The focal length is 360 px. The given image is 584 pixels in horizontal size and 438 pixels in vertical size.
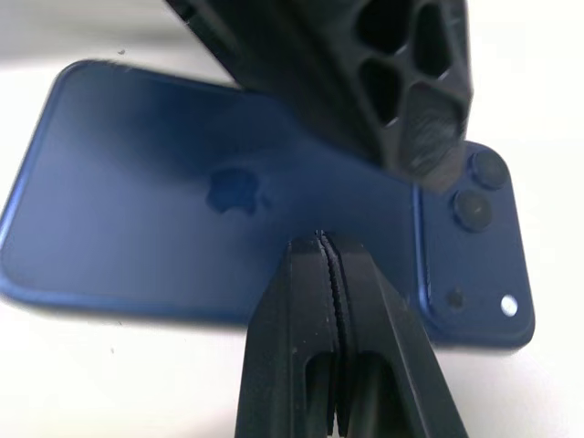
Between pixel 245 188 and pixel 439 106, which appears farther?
pixel 245 188

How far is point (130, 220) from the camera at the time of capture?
95mm

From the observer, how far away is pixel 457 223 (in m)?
0.122

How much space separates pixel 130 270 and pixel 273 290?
0.142 feet

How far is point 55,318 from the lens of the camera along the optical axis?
91 millimetres

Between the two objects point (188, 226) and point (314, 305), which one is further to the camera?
point (188, 226)

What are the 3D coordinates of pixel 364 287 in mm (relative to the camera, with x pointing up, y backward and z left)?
(-13, -67, -14)

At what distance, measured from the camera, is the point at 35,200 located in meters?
0.092

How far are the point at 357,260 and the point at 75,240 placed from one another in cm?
7.0

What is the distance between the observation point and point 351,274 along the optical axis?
7.0 cm

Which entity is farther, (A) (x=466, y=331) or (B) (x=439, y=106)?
(A) (x=466, y=331)

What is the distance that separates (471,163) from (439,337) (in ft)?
0.211

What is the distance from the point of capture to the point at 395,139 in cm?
6.3

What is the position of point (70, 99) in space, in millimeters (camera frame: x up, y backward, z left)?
(35, -104, 63)

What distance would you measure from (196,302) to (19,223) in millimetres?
48

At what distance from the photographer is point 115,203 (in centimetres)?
9.6

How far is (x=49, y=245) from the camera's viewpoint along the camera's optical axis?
0.292 ft

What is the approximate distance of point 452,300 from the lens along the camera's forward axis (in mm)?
111

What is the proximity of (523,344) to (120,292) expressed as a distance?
12.6cm

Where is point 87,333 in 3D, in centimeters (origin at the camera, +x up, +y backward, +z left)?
(-3.0, -9.2, 5.2)

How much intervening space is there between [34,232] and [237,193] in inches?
2.05
